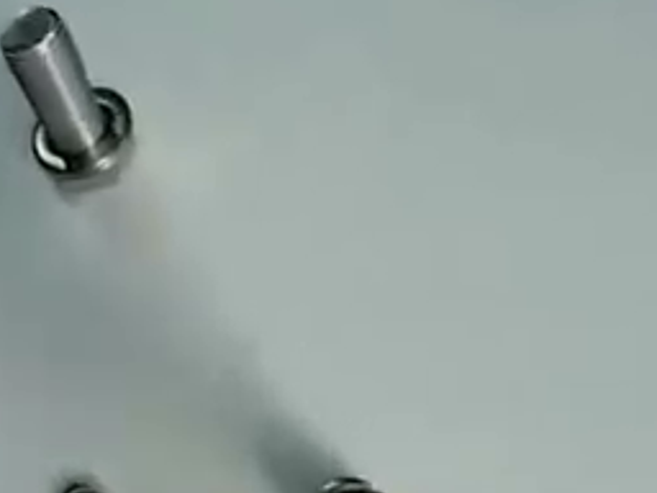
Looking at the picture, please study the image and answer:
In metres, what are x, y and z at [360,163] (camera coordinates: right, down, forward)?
(0.011, -0.029, 0.187)

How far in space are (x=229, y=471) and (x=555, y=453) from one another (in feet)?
0.335

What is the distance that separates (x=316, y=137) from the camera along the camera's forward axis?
0.623 feet

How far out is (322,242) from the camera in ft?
0.573

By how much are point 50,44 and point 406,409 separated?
144 millimetres

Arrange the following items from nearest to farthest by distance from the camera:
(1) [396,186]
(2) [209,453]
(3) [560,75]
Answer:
1. (2) [209,453]
2. (1) [396,186]
3. (3) [560,75]

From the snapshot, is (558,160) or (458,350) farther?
(558,160)

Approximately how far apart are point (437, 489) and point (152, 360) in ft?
0.307

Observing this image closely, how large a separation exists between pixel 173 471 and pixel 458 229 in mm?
120

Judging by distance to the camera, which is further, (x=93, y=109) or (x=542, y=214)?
(x=542, y=214)

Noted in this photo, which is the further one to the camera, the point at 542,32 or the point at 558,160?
the point at 542,32

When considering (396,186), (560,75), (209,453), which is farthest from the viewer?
(560,75)

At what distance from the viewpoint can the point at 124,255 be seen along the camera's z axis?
0.167 m

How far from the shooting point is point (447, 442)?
0.153 meters

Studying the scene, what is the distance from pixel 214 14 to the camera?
8.29 inches

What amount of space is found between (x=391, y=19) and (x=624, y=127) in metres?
0.112

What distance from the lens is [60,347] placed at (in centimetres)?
15.3

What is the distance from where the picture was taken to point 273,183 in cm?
18.1

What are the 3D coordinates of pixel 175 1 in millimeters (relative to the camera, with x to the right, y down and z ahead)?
(-66, -107, 213)

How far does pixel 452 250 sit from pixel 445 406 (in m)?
0.052

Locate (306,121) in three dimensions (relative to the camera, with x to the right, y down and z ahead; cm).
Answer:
(-0.8, -4.5, 19.2)

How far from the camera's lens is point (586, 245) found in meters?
0.184

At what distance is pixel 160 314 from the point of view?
161mm
